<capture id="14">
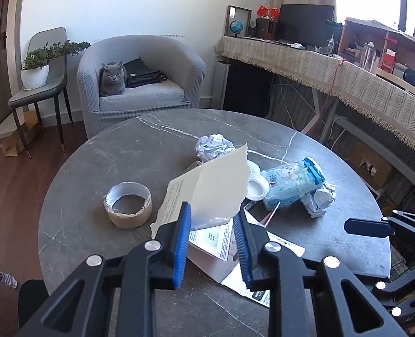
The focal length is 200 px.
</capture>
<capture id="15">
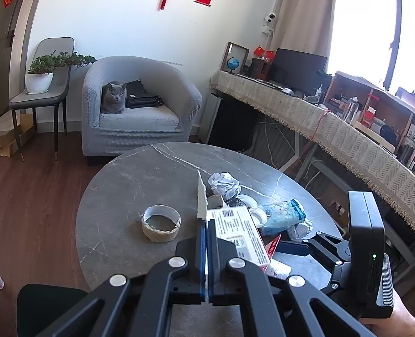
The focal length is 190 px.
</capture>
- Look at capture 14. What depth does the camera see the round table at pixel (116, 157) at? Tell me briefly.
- 26.6 centimeters.
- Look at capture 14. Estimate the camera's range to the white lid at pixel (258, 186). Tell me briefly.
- Around 21.3 centimeters.
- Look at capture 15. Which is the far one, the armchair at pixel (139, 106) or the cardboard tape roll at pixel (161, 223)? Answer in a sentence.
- That's the armchair.
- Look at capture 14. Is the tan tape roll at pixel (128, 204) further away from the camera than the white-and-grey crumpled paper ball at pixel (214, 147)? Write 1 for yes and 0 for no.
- 0
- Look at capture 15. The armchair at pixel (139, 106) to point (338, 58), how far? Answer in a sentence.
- The distance is about 150.7 centimeters.
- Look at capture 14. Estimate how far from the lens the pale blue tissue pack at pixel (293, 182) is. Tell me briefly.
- 20.2 centimeters, roughly.
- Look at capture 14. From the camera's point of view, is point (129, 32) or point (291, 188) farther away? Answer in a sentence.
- Point (129, 32) is the farther one.
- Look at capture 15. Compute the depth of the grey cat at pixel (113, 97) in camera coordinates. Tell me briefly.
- 87.0 centimeters or so.
